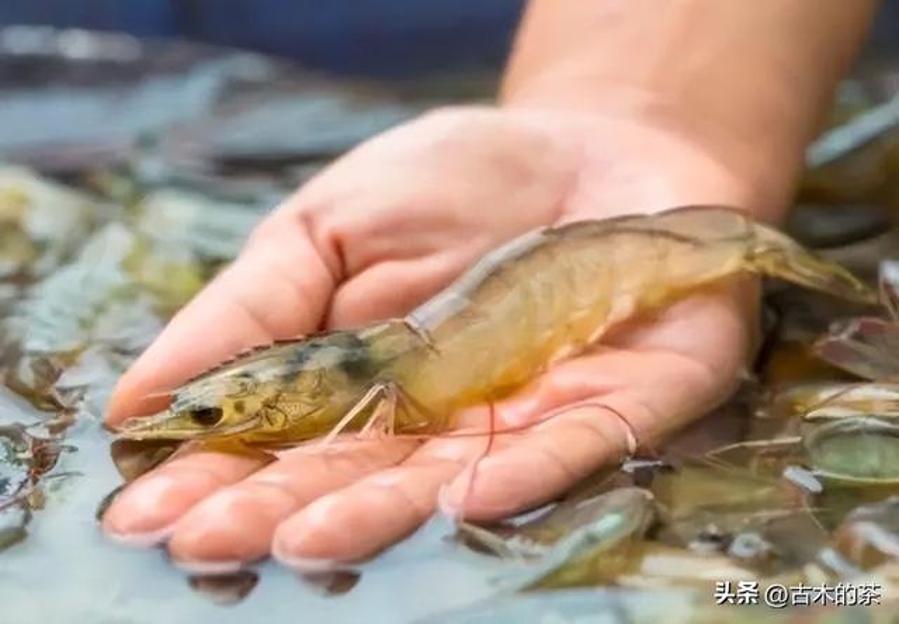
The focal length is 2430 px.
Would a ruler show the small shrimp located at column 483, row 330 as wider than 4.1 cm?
nope
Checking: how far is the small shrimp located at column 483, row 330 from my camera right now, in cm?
46.9 cm
